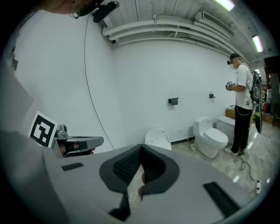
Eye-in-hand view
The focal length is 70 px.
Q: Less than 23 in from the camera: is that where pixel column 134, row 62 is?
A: No
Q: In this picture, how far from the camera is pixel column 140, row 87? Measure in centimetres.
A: 128.4 cm
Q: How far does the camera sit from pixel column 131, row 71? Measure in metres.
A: 1.238 m
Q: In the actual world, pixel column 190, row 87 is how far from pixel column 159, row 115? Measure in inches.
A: 36.9 in
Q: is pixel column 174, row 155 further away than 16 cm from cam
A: No
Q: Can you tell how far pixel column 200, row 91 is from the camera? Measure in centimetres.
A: 116.8 cm
